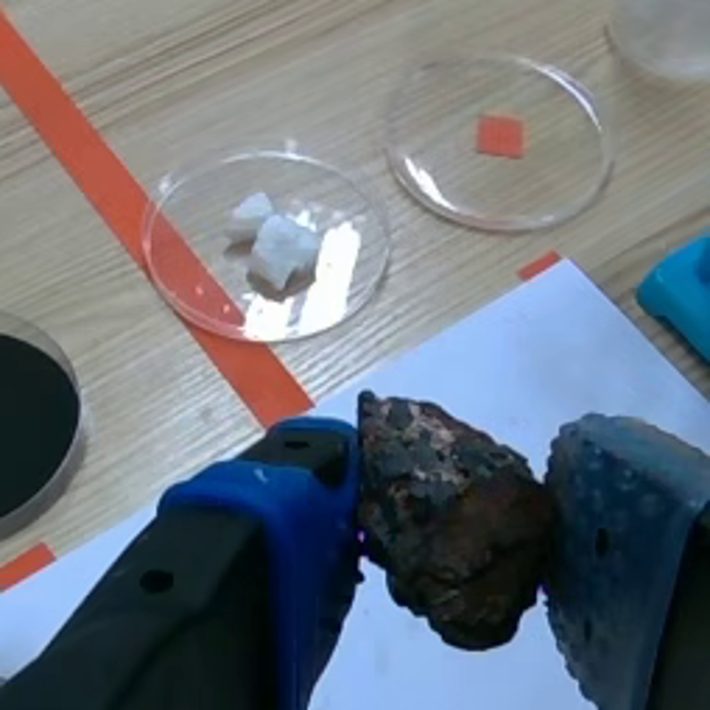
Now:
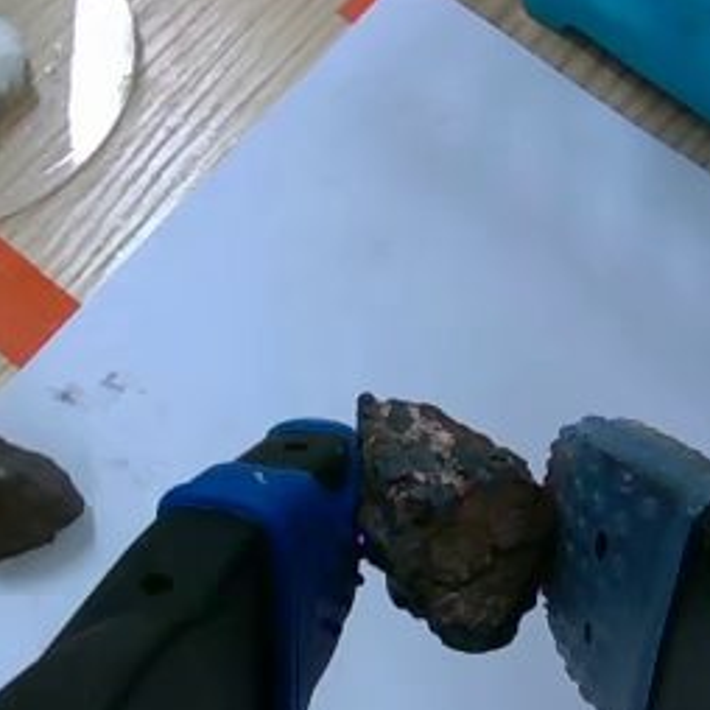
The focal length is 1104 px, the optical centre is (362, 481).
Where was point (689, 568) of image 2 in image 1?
on the gripper
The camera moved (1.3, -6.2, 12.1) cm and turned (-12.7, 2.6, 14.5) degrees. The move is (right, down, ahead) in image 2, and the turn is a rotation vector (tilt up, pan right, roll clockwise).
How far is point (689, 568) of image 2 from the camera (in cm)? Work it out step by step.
In image 1: it moves with the camera, so can't triangulate
Estimated depth ≈ 10.4 cm
